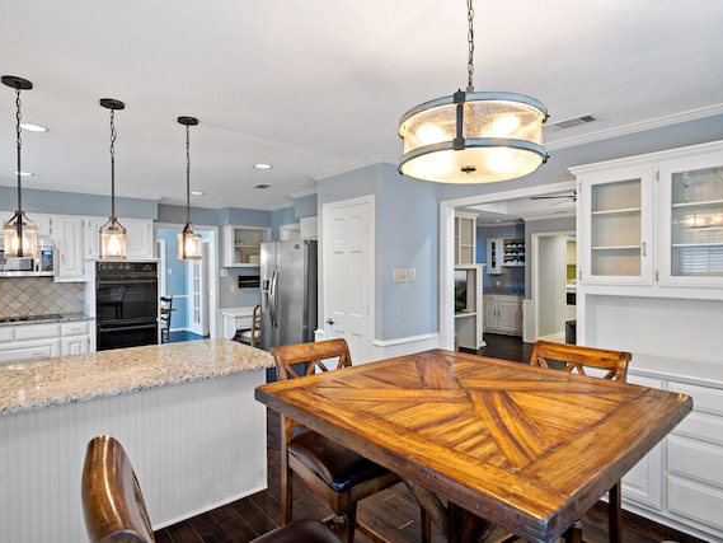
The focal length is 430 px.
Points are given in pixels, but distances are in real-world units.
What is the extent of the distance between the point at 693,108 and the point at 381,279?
2.43m

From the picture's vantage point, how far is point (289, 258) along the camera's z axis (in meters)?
5.10

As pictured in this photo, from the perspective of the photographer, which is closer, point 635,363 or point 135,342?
point 635,363

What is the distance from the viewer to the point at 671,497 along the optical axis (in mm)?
2387

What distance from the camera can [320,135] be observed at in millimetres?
3187

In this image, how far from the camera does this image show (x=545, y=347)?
233 centimetres

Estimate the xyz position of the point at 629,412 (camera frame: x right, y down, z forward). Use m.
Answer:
(0.91, 0.48, 1.46)

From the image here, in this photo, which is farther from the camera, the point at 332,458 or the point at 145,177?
the point at 145,177

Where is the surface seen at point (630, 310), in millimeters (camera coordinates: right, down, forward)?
(1926, 282, 3076)

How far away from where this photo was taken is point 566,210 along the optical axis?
268 inches

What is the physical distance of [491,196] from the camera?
374 cm

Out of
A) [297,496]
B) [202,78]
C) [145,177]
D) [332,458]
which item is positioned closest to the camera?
[332,458]

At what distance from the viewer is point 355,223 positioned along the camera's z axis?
407cm

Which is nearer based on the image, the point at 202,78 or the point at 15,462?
the point at 15,462

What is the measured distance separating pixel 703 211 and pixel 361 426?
2499mm

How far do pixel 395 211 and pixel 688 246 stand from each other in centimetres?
214

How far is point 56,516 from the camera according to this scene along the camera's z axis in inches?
77.8

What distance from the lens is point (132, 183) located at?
16.1 ft

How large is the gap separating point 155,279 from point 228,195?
4.81 ft

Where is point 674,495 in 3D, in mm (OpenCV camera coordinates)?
(1726, 1236, 2379)

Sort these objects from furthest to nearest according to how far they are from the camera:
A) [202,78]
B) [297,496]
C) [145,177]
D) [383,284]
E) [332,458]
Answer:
1. [145,177]
2. [383,284]
3. [297,496]
4. [202,78]
5. [332,458]

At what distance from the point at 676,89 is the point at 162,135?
3.33 m

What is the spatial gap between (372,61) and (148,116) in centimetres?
162
